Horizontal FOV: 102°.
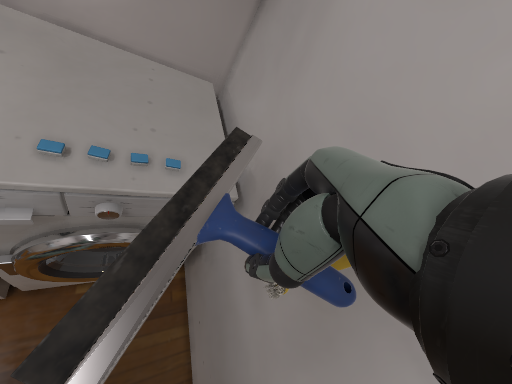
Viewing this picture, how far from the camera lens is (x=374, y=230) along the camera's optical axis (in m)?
0.06

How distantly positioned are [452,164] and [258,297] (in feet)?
1.70

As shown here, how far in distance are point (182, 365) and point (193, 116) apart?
3.711ft

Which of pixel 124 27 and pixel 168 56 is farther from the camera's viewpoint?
pixel 168 56

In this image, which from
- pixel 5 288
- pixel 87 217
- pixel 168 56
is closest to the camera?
pixel 87 217

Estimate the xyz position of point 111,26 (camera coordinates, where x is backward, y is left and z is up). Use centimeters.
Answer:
(-65.3, 45.6, 52.2)

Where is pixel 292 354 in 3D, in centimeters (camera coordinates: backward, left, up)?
(-45.8, -8.1, -36.0)

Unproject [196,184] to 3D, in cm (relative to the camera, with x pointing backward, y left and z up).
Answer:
(-19.0, 5.5, 0.7)

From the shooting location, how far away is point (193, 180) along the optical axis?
0.19m

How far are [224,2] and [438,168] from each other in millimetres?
783

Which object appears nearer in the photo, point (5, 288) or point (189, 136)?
point (189, 136)

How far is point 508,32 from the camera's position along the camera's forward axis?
225mm

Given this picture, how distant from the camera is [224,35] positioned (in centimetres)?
74.6

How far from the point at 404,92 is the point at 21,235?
2.778 ft

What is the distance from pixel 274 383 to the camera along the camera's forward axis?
50.0cm

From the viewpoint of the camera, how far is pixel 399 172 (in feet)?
0.23

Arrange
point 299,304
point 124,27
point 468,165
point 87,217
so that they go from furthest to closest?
point 124,27 > point 87,217 > point 299,304 > point 468,165

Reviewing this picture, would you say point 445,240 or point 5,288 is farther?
point 5,288

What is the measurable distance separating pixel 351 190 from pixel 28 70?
29.41 inches

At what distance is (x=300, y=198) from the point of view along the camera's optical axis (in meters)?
0.18

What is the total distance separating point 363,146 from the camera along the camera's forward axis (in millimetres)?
354

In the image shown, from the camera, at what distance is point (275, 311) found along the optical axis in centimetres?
51.5

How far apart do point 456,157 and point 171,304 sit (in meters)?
1.26
